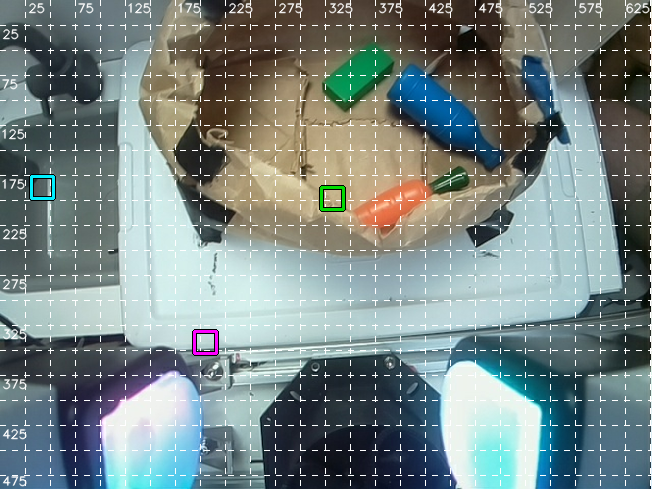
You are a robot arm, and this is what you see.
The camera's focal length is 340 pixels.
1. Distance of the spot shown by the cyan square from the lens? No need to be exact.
318mm.
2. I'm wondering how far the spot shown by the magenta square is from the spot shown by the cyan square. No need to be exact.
230mm.
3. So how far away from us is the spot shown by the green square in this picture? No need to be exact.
291mm.
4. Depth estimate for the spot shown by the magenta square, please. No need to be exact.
286mm.
